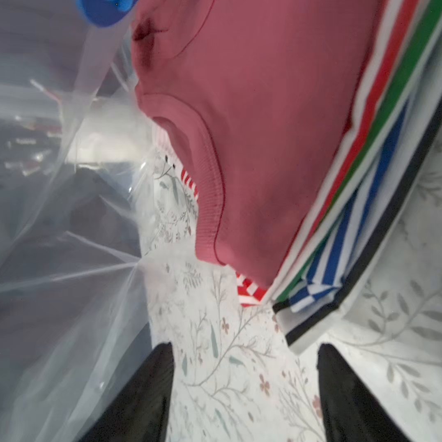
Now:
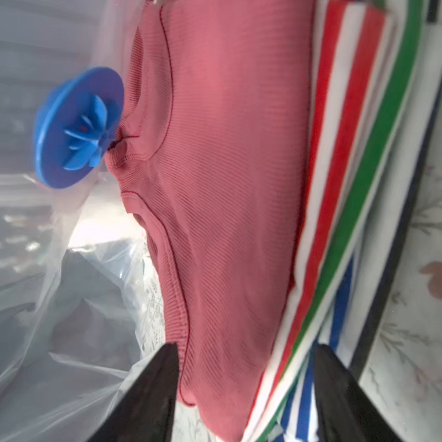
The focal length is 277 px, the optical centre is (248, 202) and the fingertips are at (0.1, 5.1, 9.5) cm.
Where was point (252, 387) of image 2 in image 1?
[293, 231]
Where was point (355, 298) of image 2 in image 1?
[400, 149]
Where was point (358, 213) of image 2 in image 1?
[421, 52]
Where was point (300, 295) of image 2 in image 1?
[355, 135]
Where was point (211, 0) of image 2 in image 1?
out of view
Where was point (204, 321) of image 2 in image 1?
[242, 186]
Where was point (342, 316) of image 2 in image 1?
[385, 166]
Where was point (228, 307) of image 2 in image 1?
[273, 161]
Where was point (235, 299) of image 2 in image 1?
[283, 150]
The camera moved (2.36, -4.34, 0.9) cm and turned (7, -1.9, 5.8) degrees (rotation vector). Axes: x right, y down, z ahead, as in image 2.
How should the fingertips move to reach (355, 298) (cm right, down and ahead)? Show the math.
In image 1: (400, 149)
Lens distortion: small
Corrected for the turn = (400, 149) rotated by (-7, 1.9, -5.8) degrees = (405, 167)
Disparity in y = 167 - 298 = -131 px
Pixels from centre = 167 - 202 = -35 px
Depth = (focal length · move down - pixels from centre · move ahead) / disparity = (277 · (-4.34) - (-35) · 0.9) / (-131) = (-1202.18 - (-31.5)) / (-131) = -1170.68 / (-131) = 8.9 cm
Right of the camera ≈ 3.5 cm
Down from the camera ≈ 2.9 cm
Offset = (right, down, depth) - fingertips = (3.5, 2.9, 8.9) - (0.1, 5.1, 9.5) = (3.4, -2.2, -0.6) cm
Between the fingers? no
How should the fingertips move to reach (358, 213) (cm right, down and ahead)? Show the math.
In image 1: (421, 52)
Lens distortion: small
Corrected for the turn = (421, 52) rotated by (-7, 1.9, -5.8) degrees = (409, 75)
Disparity in y = 75 - 213 = -138 px
Pixels from centre = 75 - 202 = -127 px
Depth = (focal length · move down - pixels from centre · move ahead) / disparity = (277 · (-4.34) - (-127) · 0.9) / (-138) = (-1202.18 - (-114.3)) / (-138) = -1087.88 / (-138) = 7.9 cm
Right of the camera = (x - centre x) · depth / focal length = (358 - 248) · 7.9 / 277 = 3.1 cm
Down from the camera = (y - centre y) · depth / focal length = (213 - 202) · 7.9 / 277 = 0.3 cm
Offset = (right, down, depth) - fingertips = (3.1, 0.3, 7.9) - (0.1, 5.1, 9.5) = (3.0, -4.8, -1.6) cm
Between the fingers? no
